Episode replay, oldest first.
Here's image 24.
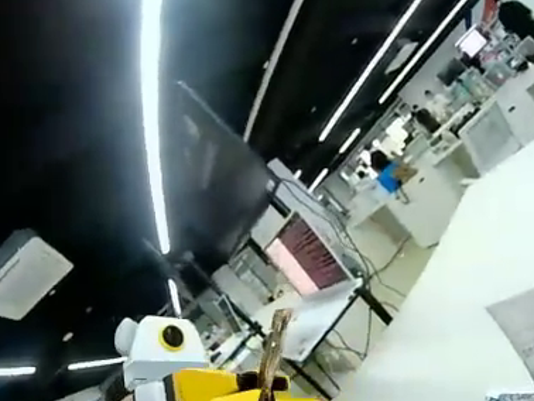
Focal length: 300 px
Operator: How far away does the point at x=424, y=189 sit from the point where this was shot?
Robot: About 2.52 metres.
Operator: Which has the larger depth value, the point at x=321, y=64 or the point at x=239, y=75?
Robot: The point at x=321, y=64.
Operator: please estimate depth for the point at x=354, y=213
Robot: About 3.90 metres.
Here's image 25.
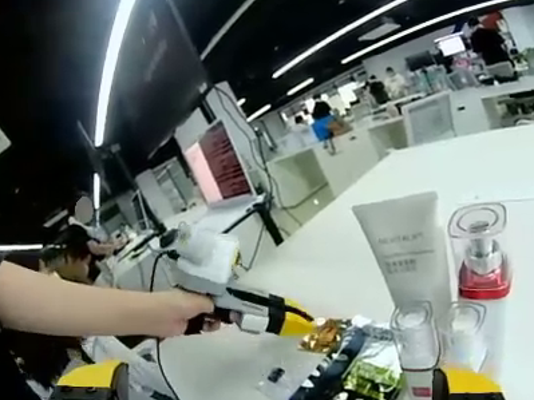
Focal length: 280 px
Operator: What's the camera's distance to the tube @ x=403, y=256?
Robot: About 0.17 metres.
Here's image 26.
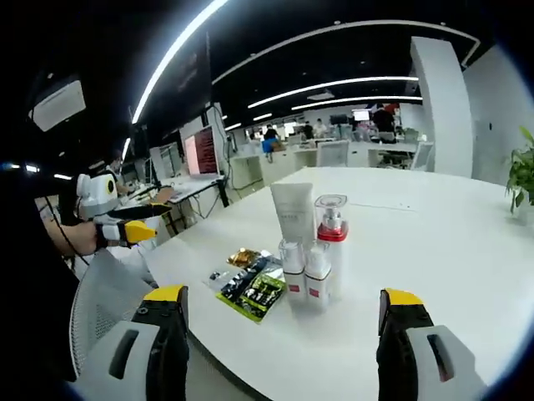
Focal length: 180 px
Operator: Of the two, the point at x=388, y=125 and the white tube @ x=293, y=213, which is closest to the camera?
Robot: The white tube @ x=293, y=213.
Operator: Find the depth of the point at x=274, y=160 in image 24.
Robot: About 5.39 metres.
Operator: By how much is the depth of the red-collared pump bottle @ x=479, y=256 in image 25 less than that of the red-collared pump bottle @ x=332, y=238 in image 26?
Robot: 0.08 metres.
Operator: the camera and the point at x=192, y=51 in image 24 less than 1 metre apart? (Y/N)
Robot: N.
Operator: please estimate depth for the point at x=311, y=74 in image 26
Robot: About 3.47 metres.
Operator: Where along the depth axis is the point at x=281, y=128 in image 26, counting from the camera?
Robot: About 5.23 metres.
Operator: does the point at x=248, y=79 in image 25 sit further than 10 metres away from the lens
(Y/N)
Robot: N.
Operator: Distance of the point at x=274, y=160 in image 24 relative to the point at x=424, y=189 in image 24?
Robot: About 3.21 metres.
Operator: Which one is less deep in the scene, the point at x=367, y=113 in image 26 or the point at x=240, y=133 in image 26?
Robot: The point at x=367, y=113 in image 26.
